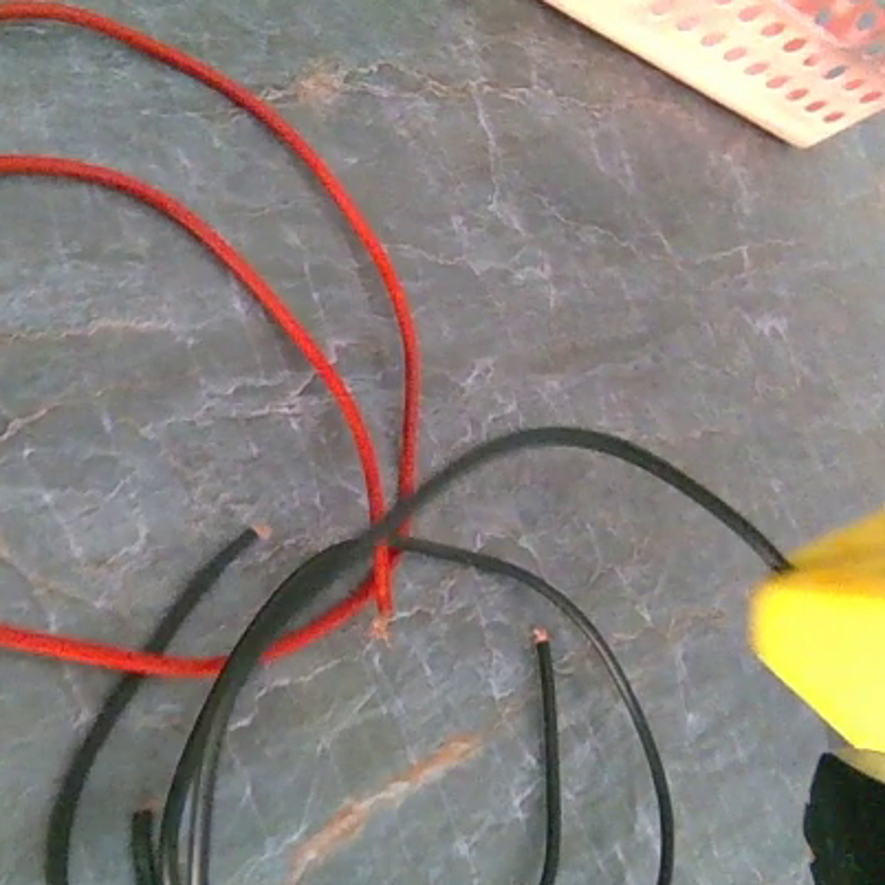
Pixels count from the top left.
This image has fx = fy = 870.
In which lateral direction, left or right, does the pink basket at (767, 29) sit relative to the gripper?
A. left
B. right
B.
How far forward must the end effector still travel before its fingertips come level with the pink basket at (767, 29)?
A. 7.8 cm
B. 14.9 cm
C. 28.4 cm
C.
